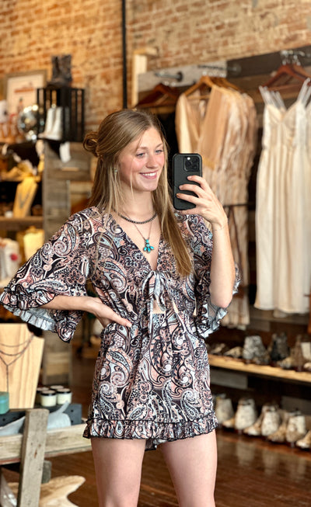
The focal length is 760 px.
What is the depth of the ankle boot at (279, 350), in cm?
516.4
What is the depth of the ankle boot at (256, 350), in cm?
532.8
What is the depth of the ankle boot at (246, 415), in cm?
527.0
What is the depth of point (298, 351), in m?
5.004
